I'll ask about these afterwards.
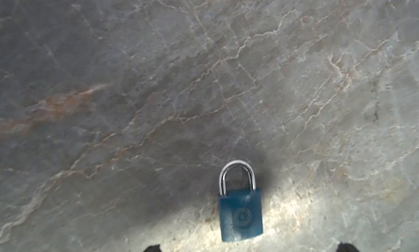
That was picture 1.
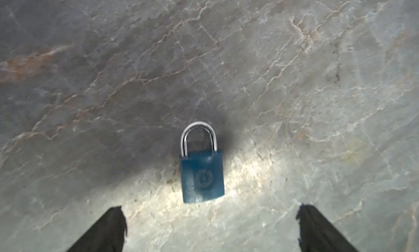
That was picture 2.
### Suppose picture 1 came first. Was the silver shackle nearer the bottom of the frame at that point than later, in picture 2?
Yes.

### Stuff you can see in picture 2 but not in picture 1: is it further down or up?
Down.

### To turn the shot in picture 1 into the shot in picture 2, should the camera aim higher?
No.

